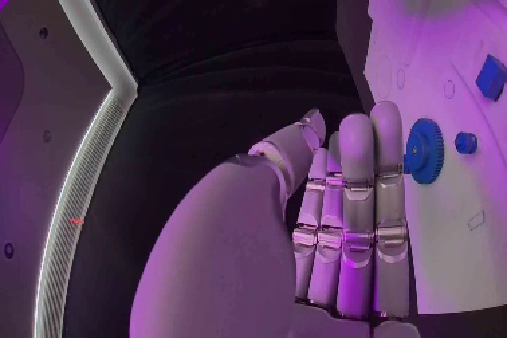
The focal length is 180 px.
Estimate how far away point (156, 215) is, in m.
0.774
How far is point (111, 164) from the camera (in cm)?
102.3
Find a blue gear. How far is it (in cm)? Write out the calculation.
Pixel: (424, 148)
Endpoints: (424, 118), (424, 183)
Apparent size = 183 - 118 = 65 px
Physical size ≈ 5.8 cm
Depth = focal length · physical size / apparent size = 180 · 5.8 / 65 = 16.1 cm
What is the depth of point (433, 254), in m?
0.157
